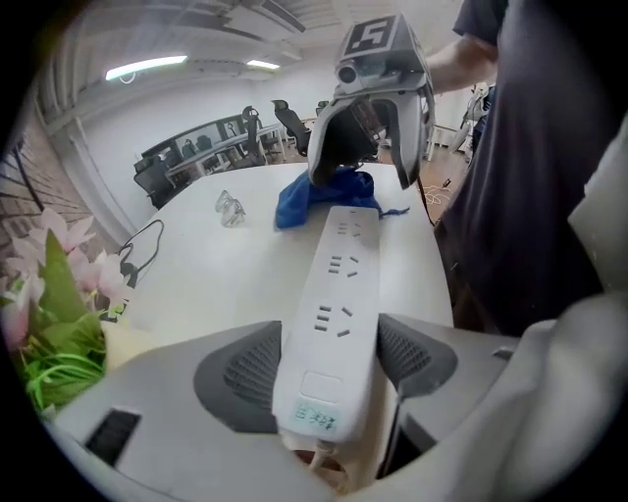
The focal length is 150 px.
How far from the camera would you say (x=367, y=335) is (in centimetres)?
9.4

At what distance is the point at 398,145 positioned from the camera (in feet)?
0.293

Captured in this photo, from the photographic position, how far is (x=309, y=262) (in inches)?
6.28

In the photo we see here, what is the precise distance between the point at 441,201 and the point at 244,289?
6.147 feet

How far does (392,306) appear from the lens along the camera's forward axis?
11.8 centimetres

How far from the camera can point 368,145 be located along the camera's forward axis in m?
0.148

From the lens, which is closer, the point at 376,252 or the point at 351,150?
the point at 376,252

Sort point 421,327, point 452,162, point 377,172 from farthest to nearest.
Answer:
point 452,162, point 377,172, point 421,327

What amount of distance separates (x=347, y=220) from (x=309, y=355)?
121mm

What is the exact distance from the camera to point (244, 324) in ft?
0.387

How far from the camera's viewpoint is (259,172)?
39.1 centimetres

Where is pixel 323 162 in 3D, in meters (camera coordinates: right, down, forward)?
(-0.002, -0.088, 0.144)

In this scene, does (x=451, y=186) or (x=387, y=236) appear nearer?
(x=387, y=236)

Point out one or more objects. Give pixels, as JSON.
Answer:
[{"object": "label", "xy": [317, 417]}]

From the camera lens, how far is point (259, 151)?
1.636 metres

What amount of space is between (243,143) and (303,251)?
2.734 meters

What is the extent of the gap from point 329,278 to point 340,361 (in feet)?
0.201

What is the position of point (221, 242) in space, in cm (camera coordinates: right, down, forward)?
(-15.8, -0.4, 19.7)
